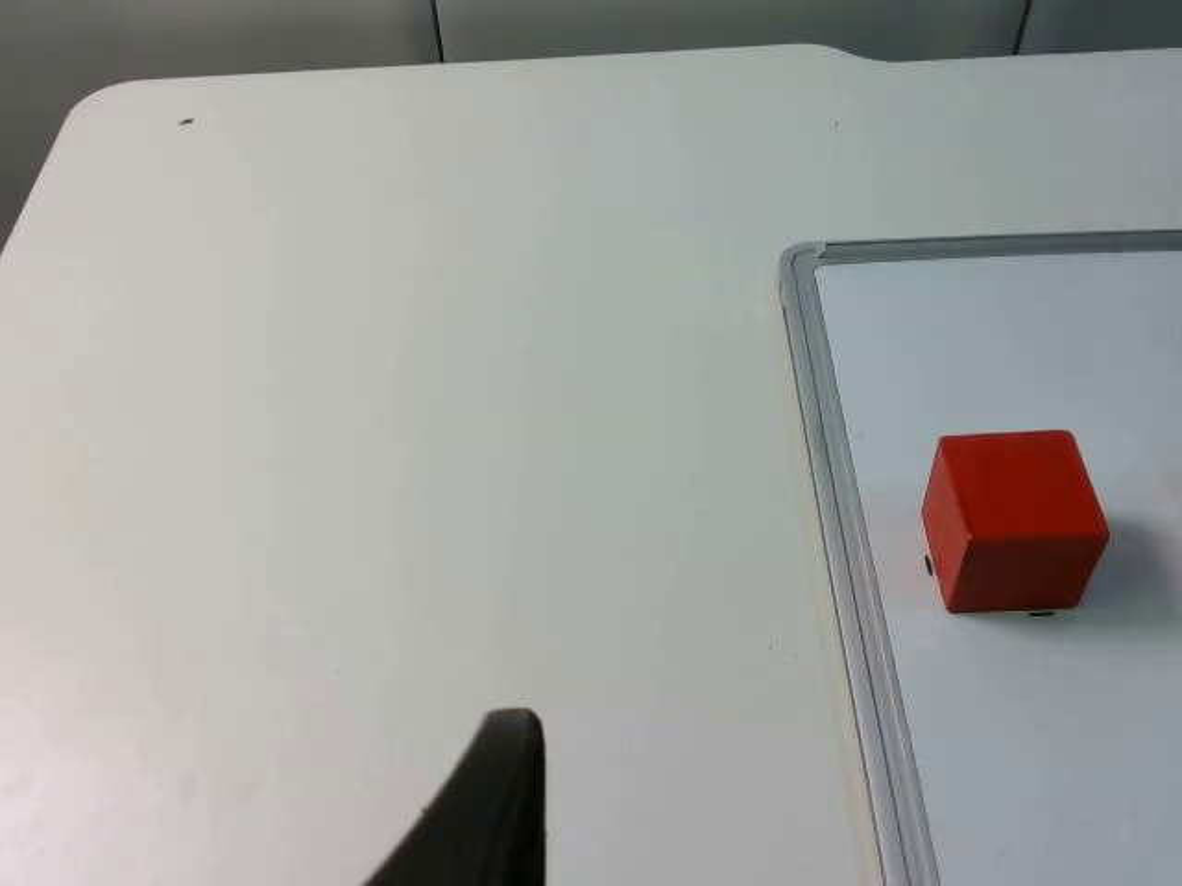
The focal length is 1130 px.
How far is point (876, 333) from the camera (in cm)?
55.6
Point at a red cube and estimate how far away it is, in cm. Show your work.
Location: (1016, 526)
Opposite edges: (926, 527), (1103, 517)
Span in the image = sqrt((1103 - 926)^2 + (527 - 517)^2) = 177 px
Actual span: about 6.9 cm
Distance = focal length * actual span / span in the image = 1130 * 6.9 / 177 = 44.1 cm
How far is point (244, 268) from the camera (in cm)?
61.4
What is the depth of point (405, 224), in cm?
63.8
